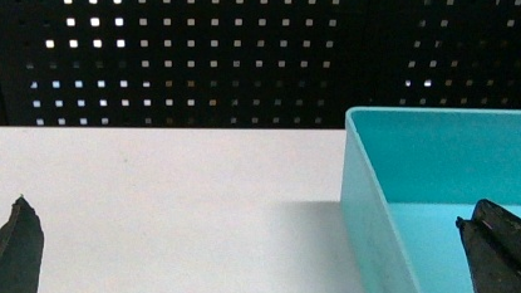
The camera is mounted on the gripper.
* **TCP advance needed to reach the blue box:** 5 in
* **left or right from the jaws to the blue box:** Right
* **the blue box up/down offset (gripper frame):** Down 6 in
